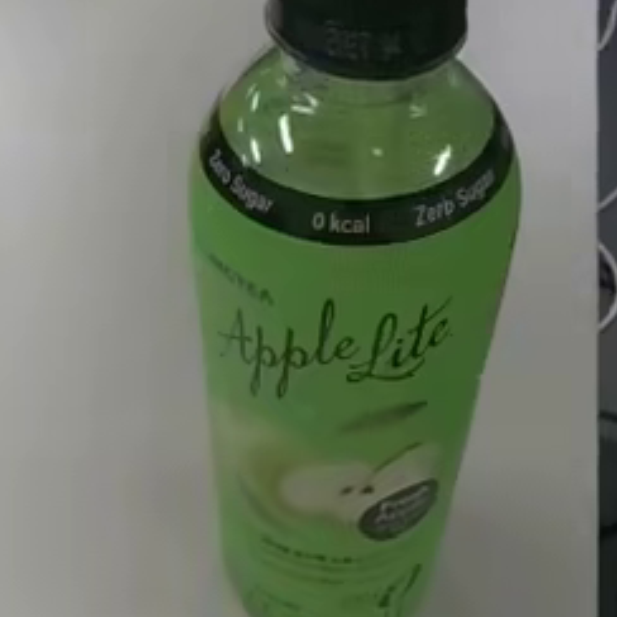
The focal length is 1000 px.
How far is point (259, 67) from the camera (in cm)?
17.1
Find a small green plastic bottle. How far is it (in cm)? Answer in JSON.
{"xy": [355, 233], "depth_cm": 16.5}
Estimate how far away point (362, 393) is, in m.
0.194
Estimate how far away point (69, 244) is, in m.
0.391
